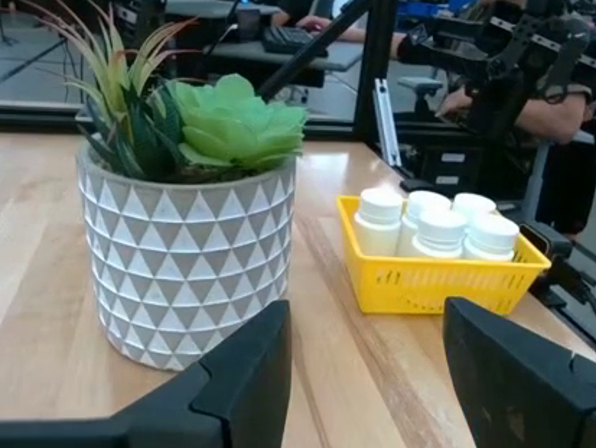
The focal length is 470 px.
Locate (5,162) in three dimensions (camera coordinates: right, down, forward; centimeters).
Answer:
(-34.5, -7.2, 56.6)

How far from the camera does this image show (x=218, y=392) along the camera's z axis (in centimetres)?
6.5

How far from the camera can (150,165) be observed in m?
0.242

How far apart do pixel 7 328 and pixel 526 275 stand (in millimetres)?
369

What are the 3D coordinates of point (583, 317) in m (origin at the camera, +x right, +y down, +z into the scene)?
(0.236, 0.077, 0.370)

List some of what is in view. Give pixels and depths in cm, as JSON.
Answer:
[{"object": "table", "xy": [397, 386], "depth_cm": 29.5}]

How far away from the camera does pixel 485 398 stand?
82 mm

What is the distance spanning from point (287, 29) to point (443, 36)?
57.8 cm

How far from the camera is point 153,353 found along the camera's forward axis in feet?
0.937

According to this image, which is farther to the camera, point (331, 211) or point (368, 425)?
point (331, 211)

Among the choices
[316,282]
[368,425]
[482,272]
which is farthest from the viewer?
[316,282]

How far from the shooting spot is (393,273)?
1.119ft

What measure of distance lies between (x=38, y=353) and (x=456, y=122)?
2.643 feet

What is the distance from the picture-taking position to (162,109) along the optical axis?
24.5cm

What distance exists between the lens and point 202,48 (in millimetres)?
1203

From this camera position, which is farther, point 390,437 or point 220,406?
point 390,437

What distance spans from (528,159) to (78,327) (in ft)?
5.243

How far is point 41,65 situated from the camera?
15.601ft
